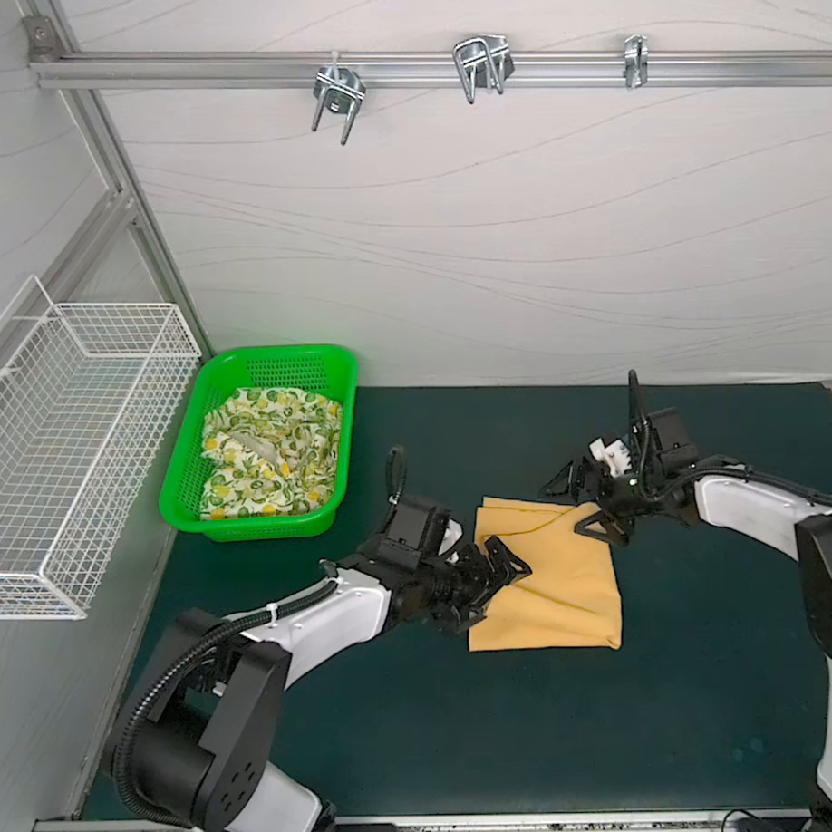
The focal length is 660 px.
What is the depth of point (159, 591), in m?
0.980
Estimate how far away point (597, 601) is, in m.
0.938
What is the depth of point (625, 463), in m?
0.931
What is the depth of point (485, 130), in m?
0.909
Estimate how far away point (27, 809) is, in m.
0.764
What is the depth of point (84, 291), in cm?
84.0
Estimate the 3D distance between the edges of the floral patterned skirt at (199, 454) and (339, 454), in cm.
22.4
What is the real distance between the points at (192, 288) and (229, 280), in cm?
6.9
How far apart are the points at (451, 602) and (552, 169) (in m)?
0.609
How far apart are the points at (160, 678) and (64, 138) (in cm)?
75.9
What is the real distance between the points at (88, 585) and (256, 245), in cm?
60.8
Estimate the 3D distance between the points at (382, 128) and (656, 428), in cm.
54.1
